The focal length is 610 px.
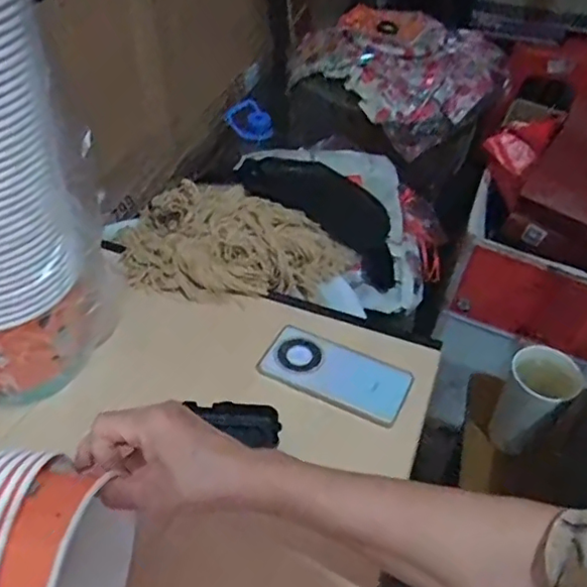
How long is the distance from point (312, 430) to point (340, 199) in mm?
486

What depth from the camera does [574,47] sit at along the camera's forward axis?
5.475 feet

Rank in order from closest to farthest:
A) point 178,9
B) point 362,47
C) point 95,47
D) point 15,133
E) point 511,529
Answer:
1. point 511,529
2. point 15,133
3. point 95,47
4. point 178,9
5. point 362,47

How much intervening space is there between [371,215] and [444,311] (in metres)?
0.328

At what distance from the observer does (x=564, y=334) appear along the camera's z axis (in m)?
1.275

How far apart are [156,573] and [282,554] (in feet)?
0.372

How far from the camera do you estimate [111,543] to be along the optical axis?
53.5cm

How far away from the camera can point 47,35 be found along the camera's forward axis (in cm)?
95.6

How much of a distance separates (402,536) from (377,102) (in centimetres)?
105.2

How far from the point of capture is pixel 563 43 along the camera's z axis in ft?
5.439

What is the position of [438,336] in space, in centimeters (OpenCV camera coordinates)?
(31.4, 9.3, 132.3)

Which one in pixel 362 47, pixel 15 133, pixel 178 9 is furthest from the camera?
pixel 362 47

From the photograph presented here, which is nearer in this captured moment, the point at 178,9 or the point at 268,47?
the point at 178,9

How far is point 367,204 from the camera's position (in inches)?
42.96

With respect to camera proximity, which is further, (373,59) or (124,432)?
(373,59)

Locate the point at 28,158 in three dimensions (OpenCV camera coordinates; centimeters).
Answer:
(-21.4, -10.9, 49.3)

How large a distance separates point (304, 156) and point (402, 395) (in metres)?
0.727

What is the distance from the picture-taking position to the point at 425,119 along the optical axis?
1.287 m

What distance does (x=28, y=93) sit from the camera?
477mm

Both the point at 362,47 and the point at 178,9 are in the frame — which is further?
the point at 362,47

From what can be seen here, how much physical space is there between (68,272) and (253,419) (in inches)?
9.12

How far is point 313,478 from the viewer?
436mm

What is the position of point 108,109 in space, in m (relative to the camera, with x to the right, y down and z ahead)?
(-0.332, -0.330, 1.093)
